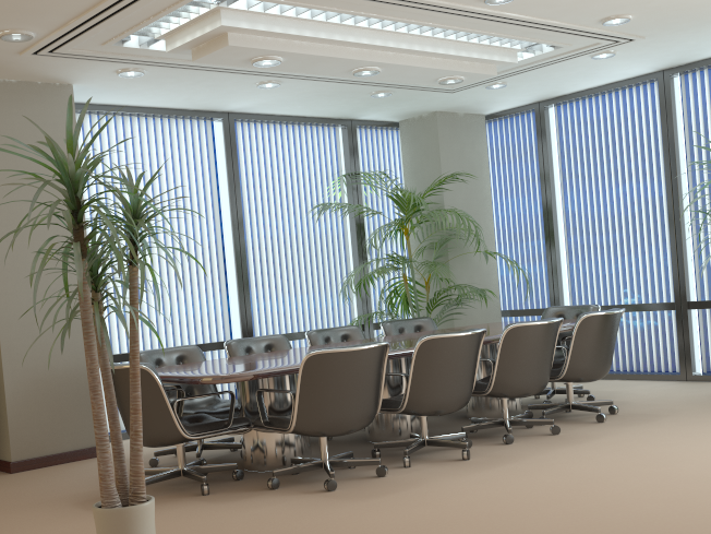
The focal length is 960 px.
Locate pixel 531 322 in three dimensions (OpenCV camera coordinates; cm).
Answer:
(123, 39, 671)

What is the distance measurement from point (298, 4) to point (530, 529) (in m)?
3.60

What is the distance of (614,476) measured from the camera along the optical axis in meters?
5.46

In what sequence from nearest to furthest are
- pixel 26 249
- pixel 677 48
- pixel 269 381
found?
pixel 269 381 < pixel 26 249 < pixel 677 48

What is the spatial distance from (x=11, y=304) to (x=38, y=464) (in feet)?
4.17

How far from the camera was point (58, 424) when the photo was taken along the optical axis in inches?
298

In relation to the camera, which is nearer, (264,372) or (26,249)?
(264,372)

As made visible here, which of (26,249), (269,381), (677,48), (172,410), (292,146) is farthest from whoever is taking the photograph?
(292,146)

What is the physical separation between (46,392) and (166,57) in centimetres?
277

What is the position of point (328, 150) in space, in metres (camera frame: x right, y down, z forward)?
(-0.29, -1.27, 10.61)

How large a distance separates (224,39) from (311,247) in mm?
4127

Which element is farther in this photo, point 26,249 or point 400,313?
point 400,313

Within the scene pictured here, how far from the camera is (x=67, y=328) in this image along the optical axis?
3814mm

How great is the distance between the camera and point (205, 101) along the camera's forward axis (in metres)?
9.01

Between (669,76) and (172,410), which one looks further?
(669,76)

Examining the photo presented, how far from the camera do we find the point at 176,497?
589 cm

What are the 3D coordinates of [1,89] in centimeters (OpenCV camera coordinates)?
(-275, -138, 750)

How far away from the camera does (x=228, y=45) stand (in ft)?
21.0

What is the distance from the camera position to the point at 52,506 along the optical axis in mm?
5933

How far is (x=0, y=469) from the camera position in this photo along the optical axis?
7.44 metres

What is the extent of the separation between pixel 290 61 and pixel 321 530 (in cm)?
358

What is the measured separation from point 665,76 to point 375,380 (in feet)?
17.2

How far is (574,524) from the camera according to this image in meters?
4.50
